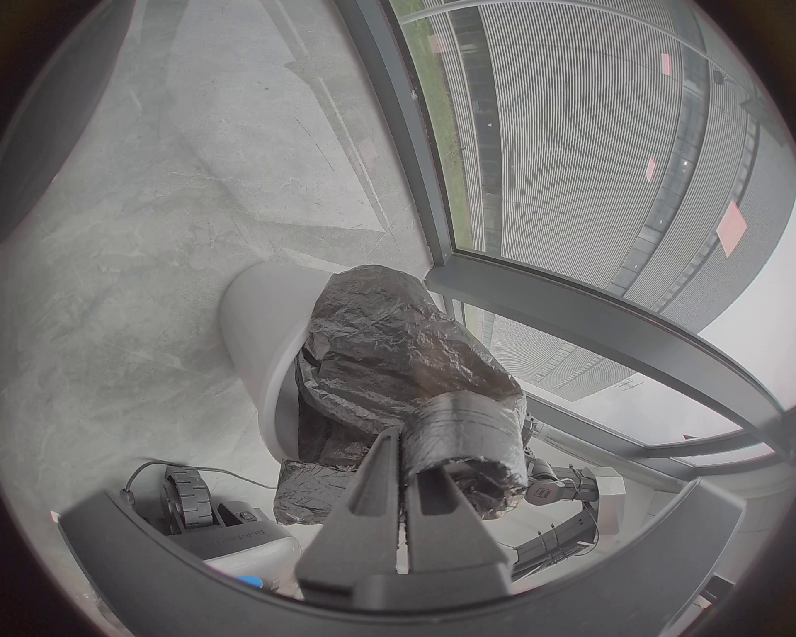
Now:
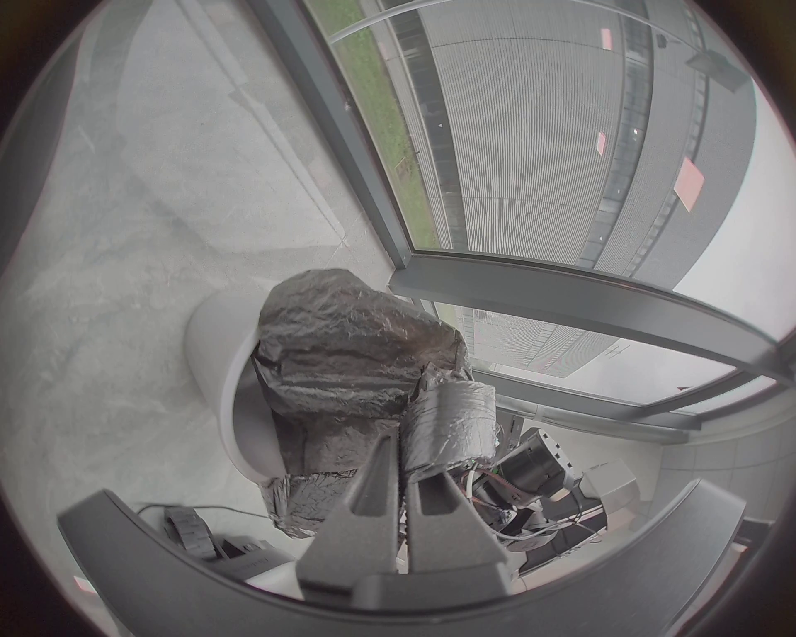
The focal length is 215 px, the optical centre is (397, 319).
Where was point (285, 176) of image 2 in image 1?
[343, 156]
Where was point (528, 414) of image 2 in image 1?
[532, 432]
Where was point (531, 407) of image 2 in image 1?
[536, 425]
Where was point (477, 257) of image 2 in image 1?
[515, 266]
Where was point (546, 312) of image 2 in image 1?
[573, 333]
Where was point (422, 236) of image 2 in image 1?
[458, 234]
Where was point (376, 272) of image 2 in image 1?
[415, 264]
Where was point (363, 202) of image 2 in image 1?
[412, 193]
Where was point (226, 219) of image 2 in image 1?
[280, 188]
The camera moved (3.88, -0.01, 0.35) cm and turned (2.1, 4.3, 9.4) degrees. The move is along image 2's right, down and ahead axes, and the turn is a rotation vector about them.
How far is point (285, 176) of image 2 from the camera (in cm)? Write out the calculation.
In image 1: (343, 156)
Lens distortion: too large to triangulate
Estimated depth ≈ 32.9 cm
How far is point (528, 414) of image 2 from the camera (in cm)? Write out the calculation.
In image 1: (532, 432)
Lens distortion: too large to triangulate
Estimated depth ≈ 175.4 cm
